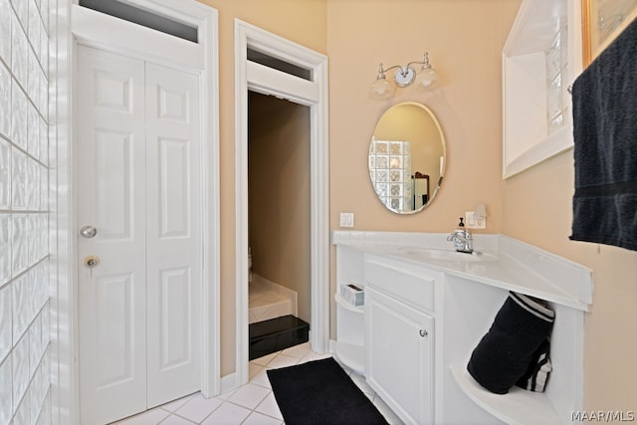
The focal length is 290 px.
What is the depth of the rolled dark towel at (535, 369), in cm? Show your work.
Endpoints: (550, 339), (519, 388)
Real size ≈ 23.0 cm
Size in the image = √((550 − 519)² + (388 − 339)²) = 58 px
Distance from the camera = focal length × real size ÷ size in the image = 290 × 23.0 ÷ 58 = 115.0 cm
